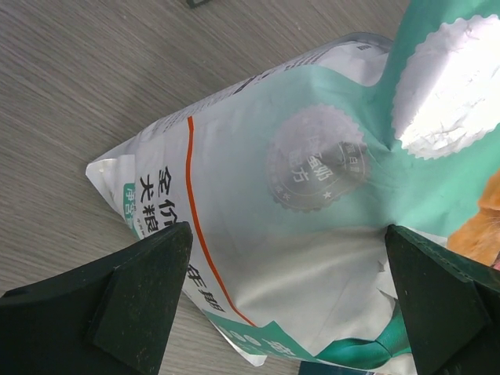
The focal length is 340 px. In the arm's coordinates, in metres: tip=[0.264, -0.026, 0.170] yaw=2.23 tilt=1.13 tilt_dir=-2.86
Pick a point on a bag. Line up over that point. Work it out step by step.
Bag: at (445, 143)
Going straight down, the gripper lands at: (286, 230)
Gap right in the picture ≈ 0.007 m
Gap up in the picture ≈ 0.026 m
Picture right, in the arm's axes = (cos(yaw), sin(yaw)) = (cos(2.23), sin(2.23)) = (-0.612, 0.790)
Picture up, in the arm's axes = (-sin(yaw), cos(yaw)) = (-0.790, -0.612)
Move = gap right × picture right + gap up × picture up = 0.007 × (-0.612, 0.790) + 0.026 × (-0.790, -0.612) = (-0.025, -0.010) m
New position = tip + move = (0.264, -0.026) + (-0.025, -0.010) = (0.239, -0.036) m
Distance to move = √((-0.025)² + (-0.010)²) = 0.027 m
Lined up already (within 0.02 m)? 0.027 ≥ 0.02, so no
